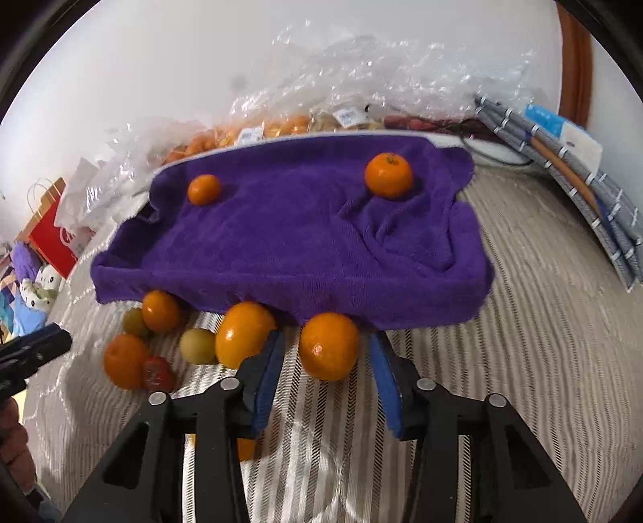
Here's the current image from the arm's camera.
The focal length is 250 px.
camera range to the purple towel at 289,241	19.3 cm
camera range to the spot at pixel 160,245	22.5 cm
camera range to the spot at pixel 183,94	34.5 cm
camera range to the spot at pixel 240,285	13.3 cm
